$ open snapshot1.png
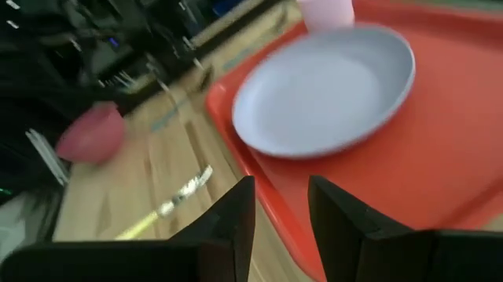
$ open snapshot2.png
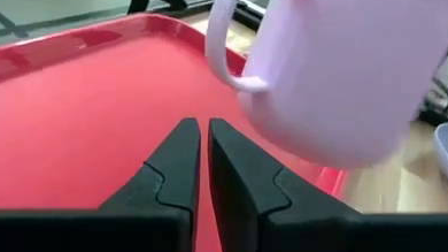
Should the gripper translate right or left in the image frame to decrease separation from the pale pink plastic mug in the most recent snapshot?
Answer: right
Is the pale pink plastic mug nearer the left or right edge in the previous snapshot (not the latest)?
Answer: right
